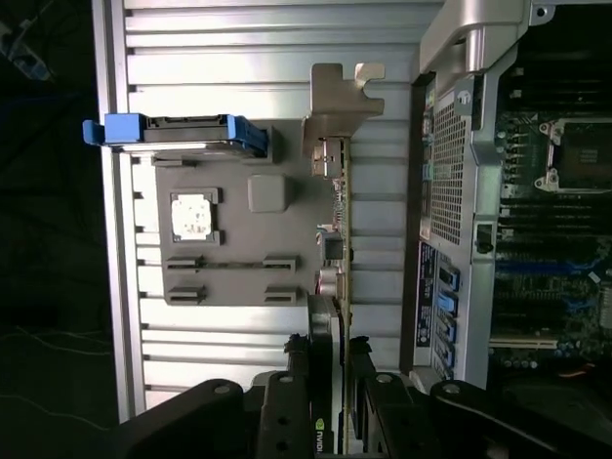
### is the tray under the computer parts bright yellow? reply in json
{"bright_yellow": false, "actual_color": "dark grey"}

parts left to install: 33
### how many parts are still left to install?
there are 33 parts left to install.

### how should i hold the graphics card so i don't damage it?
by its edges, gently

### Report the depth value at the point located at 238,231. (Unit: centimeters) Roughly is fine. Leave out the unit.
44

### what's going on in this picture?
a gripper is holding a graphics card over a ribbed metal surface, with a grey tray of computer parts below and an open server chassis on the right.

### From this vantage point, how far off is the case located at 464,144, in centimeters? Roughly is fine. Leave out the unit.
28

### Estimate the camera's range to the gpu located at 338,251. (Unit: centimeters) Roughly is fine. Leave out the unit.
15

